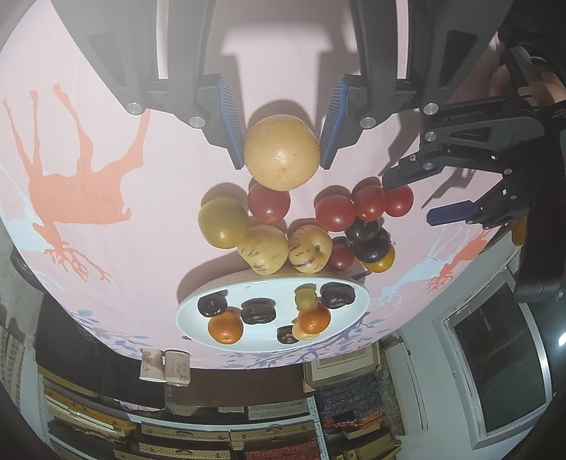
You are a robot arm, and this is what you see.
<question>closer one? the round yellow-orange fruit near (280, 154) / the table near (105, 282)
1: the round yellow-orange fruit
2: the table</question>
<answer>1: the round yellow-orange fruit</answer>
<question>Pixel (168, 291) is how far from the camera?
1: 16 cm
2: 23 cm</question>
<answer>2: 23 cm</answer>
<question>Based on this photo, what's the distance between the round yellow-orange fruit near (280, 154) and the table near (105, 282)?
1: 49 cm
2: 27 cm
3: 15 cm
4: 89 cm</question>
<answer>2: 27 cm</answer>
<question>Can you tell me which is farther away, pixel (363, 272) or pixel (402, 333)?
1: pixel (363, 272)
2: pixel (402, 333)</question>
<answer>2: pixel (402, 333)</answer>
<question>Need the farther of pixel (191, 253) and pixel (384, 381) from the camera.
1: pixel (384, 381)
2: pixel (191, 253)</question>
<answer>1: pixel (384, 381)</answer>
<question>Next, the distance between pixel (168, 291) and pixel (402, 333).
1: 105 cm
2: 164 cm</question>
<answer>2: 164 cm</answer>
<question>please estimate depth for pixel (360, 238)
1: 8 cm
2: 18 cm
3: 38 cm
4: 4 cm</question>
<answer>2: 18 cm</answer>
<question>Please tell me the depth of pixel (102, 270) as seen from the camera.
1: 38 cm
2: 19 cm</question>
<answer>2: 19 cm</answer>
